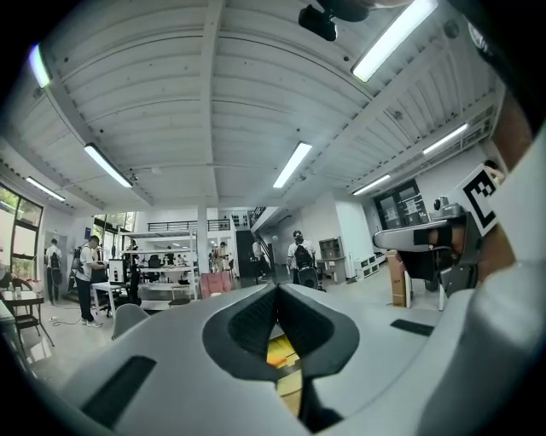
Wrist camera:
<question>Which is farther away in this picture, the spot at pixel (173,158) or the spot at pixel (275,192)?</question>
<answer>The spot at pixel (275,192)</answer>
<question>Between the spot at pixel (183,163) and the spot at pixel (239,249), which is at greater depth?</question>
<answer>The spot at pixel (239,249)</answer>
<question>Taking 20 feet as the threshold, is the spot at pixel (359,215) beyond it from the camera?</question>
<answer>No</answer>
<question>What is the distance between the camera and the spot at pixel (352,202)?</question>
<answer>~13.6 feet</answer>
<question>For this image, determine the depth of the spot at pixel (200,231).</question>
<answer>~10.0 feet</answer>
